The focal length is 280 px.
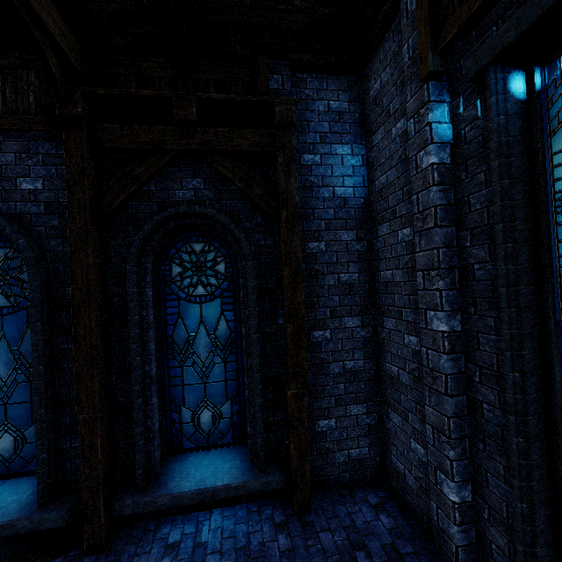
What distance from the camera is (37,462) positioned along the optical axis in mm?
3799

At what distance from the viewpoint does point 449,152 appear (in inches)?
129

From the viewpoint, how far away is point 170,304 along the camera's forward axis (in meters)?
4.76

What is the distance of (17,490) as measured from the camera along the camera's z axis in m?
4.11

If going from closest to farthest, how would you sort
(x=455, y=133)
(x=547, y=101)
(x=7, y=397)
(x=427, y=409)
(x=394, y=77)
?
(x=547, y=101)
(x=455, y=133)
(x=427, y=409)
(x=394, y=77)
(x=7, y=397)

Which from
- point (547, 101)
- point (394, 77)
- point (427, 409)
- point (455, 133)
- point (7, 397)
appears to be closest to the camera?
point (547, 101)

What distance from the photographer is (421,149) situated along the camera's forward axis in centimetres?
343

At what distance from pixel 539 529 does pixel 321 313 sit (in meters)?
3.25

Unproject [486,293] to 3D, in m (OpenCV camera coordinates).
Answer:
(2.16, 0.13, 2.94)

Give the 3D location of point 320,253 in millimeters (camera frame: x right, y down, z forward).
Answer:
(680, -471, 4785)

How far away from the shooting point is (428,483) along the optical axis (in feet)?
12.2

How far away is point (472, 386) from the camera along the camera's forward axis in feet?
10.4

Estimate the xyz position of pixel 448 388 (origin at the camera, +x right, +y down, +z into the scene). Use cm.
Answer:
(191, 123, 322)

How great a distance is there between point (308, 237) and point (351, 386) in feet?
8.72

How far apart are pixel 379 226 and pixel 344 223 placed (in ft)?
1.92

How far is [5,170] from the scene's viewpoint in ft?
13.3

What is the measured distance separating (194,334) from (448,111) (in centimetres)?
475

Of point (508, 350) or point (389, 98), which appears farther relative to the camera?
point (389, 98)

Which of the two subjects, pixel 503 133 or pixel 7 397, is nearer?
pixel 503 133

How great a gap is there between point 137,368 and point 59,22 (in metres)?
4.58

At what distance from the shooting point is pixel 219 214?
4.25 meters

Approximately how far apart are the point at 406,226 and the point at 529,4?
2.22m

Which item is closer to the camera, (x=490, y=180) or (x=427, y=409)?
(x=490, y=180)
